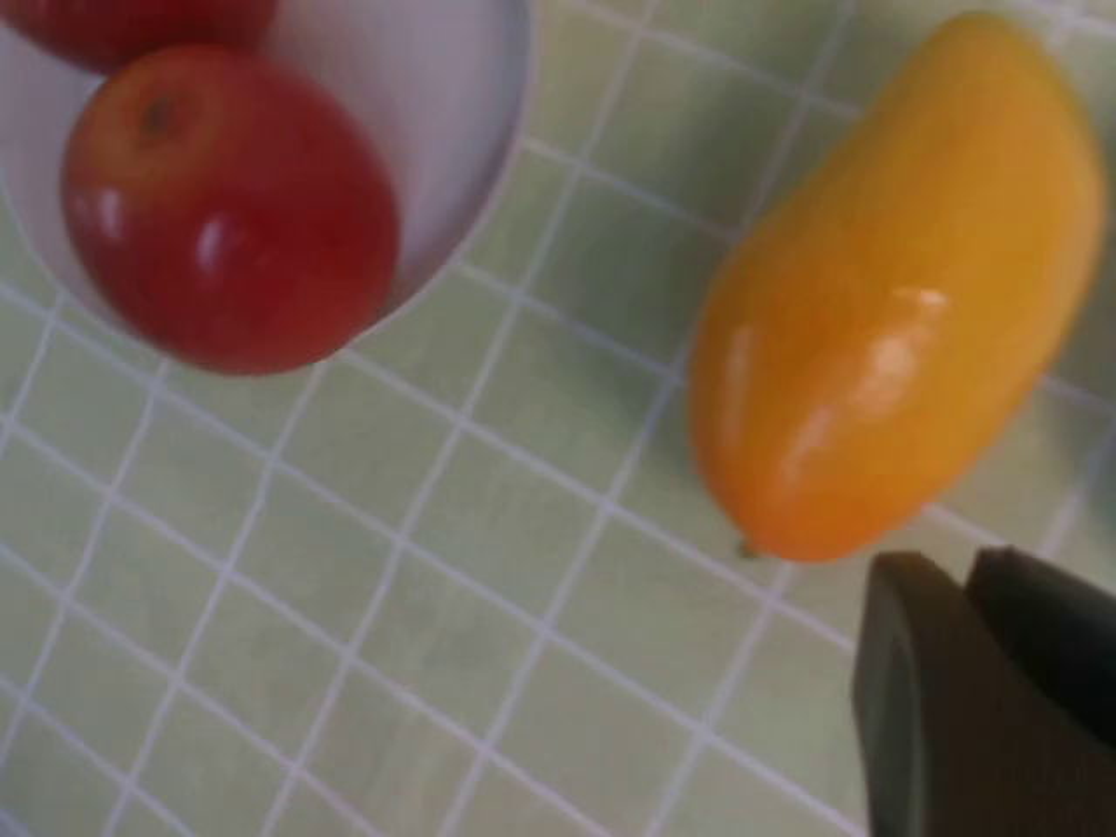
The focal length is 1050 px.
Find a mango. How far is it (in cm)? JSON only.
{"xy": [897, 297], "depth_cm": 20.5}
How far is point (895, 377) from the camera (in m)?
0.207
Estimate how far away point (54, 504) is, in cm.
36.5
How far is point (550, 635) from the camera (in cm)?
30.4
